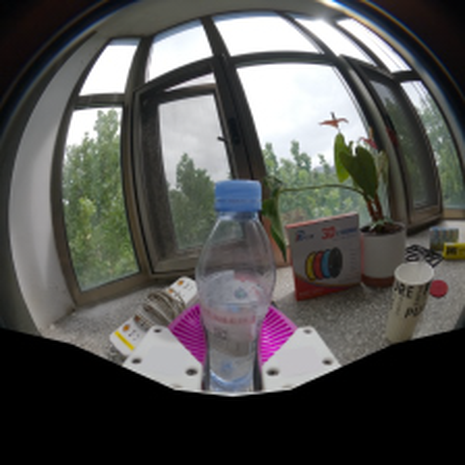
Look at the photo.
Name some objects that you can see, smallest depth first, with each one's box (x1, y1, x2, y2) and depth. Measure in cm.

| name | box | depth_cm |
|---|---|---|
| potted plant | [262, 114, 405, 286] | 34.4 |
| 3D filament box | [286, 214, 361, 301] | 42.7 |
| white power strip | [110, 276, 197, 357] | 47.1 |

